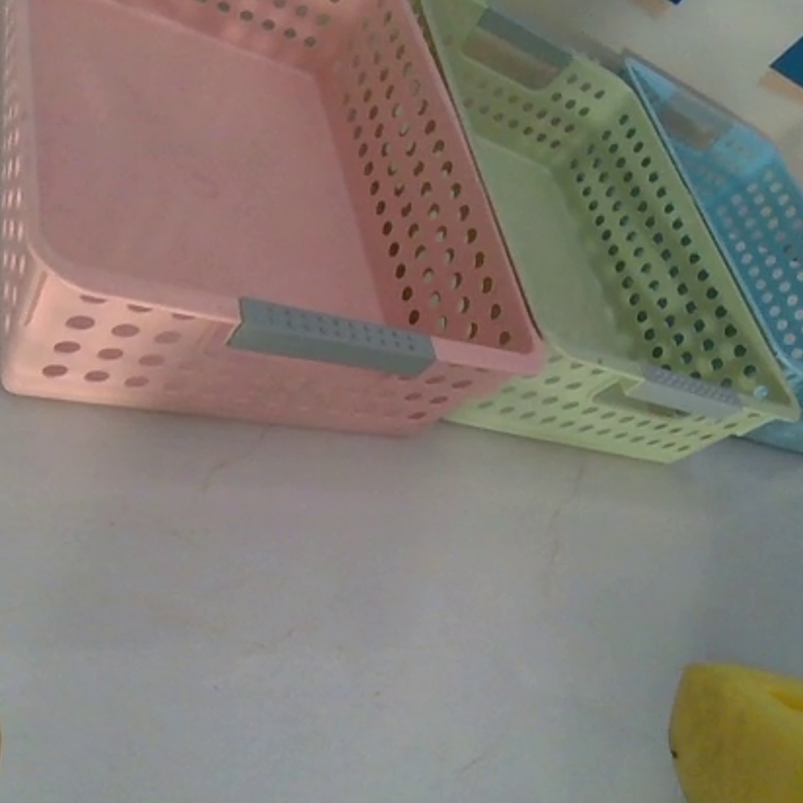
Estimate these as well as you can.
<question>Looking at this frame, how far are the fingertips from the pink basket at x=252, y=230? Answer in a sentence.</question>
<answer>The distance separating the pink basket from the fingertips is 32.1cm.</answer>
